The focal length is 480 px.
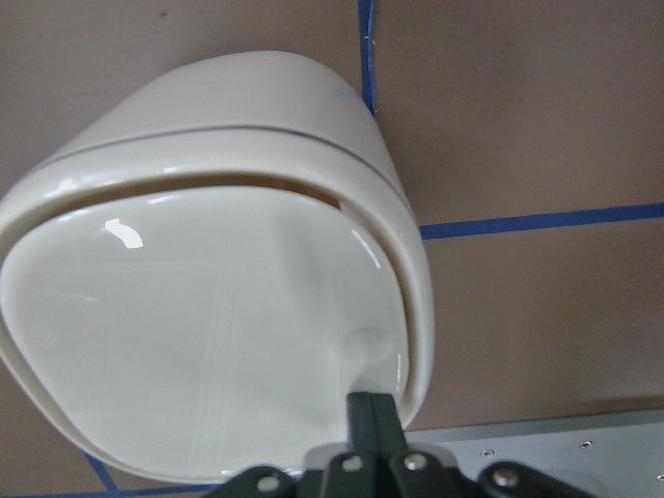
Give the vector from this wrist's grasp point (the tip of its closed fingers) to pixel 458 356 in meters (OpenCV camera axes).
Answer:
(0.075, 0.019, 0.182)

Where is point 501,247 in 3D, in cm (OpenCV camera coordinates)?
(9.9, 0.1, 29.0)

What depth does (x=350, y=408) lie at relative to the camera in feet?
0.479

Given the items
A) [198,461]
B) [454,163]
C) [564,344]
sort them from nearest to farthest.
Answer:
[198,461]
[454,163]
[564,344]

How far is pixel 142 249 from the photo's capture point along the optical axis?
0.382 feet

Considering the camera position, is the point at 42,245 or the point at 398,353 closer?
the point at 42,245

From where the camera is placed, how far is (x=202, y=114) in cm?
13.5

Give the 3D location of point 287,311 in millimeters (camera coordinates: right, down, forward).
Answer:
(-14, 18, 130)

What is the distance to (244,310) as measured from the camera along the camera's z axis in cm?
12.9

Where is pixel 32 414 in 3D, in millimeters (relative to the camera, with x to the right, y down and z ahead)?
(-232, 128, 362)

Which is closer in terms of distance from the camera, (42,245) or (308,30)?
(42,245)

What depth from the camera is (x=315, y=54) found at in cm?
22.6

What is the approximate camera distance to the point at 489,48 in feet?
0.741

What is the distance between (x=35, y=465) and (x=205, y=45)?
0.381 metres

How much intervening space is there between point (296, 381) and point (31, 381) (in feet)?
0.262

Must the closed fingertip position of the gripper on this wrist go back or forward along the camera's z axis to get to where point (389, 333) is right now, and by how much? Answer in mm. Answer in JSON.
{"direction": "back", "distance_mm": 22}

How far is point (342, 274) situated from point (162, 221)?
0.046m

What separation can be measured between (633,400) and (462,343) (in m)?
0.162

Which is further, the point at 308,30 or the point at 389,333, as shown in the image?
the point at 308,30

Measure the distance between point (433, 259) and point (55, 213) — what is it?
0.717ft

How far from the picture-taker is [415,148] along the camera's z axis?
0.831 ft

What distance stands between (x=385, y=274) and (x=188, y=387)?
70 millimetres

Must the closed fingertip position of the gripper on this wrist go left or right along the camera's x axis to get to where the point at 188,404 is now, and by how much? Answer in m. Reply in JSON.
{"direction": "left", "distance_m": 0.057}

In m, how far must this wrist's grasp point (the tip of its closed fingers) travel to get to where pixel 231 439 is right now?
0.046

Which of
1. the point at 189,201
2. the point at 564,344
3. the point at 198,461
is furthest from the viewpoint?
the point at 564,344

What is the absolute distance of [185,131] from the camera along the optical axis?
0.119m

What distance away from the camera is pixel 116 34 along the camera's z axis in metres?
0.217
